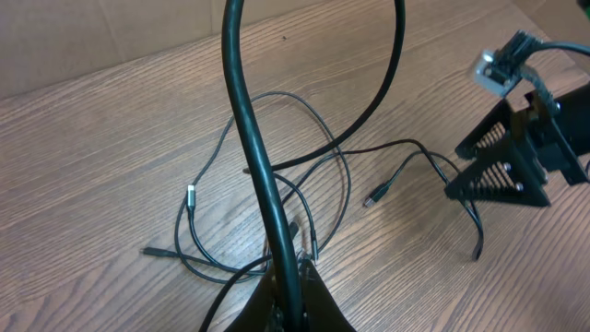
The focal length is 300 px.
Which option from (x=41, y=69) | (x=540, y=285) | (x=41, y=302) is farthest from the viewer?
(x=540, y=285)

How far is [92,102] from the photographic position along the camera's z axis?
0.41 m

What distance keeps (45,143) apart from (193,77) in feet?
0.68

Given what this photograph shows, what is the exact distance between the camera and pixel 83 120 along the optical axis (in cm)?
39.4

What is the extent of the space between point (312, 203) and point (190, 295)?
0.19 meters

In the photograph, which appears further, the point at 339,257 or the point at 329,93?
the point at 329,93

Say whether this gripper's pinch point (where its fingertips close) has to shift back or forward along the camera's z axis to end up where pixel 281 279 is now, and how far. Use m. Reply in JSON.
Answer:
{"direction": "back", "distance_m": 0.024}

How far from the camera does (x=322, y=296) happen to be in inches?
2.65

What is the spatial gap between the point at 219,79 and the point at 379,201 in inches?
12.07

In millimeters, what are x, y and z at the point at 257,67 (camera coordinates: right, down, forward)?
(-63, -162, 491)

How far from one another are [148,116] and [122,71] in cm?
8.7

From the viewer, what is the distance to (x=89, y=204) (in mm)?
356

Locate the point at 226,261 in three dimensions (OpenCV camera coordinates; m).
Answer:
(-0.085, 0.116, 0.365)

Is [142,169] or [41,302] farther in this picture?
[142,169]

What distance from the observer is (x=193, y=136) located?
419 millimetres

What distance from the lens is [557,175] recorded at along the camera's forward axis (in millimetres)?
549

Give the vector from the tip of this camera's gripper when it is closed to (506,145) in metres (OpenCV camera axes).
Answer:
(0.174, -0.051, 0.149)

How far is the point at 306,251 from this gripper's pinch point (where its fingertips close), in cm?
30.6

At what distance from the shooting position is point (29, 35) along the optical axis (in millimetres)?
341

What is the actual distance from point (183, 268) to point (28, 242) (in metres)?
0.17

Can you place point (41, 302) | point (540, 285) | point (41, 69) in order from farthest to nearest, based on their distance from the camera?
point (540, 285), point (41, 69), point (41, 302)

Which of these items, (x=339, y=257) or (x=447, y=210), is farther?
(x=447, y=210)

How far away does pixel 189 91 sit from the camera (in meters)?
0.45

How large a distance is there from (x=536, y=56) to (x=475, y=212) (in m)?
0.47

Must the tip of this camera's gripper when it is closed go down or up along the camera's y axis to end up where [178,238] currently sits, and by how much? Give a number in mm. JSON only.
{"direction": "down", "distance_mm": 54}

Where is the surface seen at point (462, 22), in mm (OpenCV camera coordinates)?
(374, -324, 668)

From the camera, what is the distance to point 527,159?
238 millimetres
